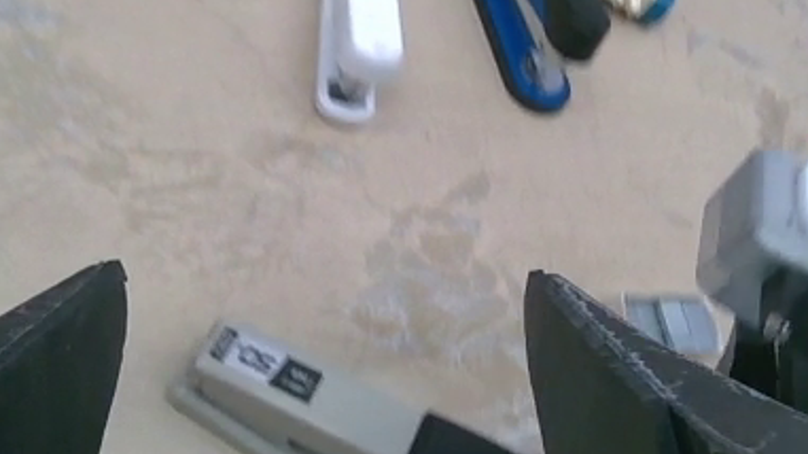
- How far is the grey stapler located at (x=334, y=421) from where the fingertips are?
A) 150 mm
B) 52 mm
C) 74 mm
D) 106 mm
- A
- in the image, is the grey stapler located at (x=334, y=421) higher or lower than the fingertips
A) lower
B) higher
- A
